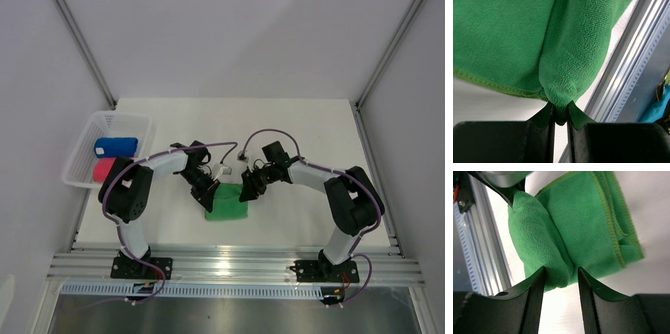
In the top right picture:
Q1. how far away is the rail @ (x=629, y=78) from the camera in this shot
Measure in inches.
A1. Somewhere near 12 in.

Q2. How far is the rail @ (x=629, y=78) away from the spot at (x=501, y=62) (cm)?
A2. I'd say 29 cm.

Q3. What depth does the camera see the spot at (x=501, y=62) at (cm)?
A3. 11 cm from the camera.

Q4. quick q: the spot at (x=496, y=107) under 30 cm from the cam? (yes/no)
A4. Yes

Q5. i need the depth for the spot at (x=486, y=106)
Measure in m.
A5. Its depth is about 0.13 m.

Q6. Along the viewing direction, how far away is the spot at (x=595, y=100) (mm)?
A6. Roughly 273 mm.

